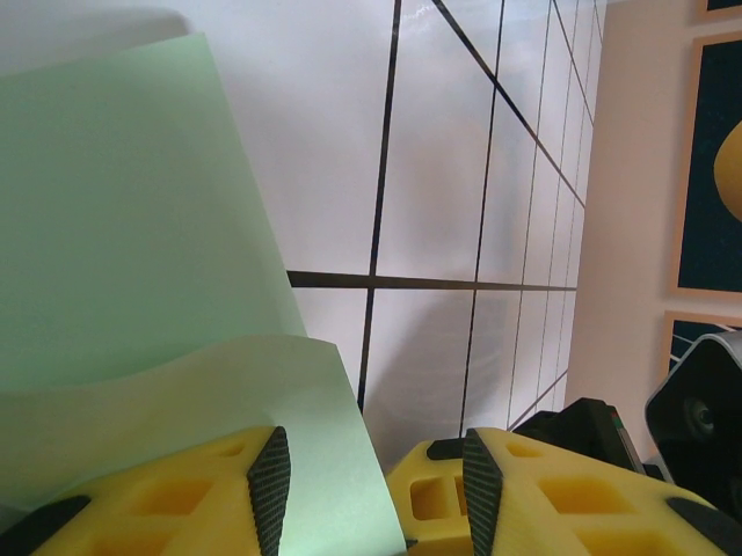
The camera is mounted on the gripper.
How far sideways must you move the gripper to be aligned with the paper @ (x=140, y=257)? To line the gripper up with the paper @ (x=140, y=257), it needs to move 3.9 centimeters to the left.
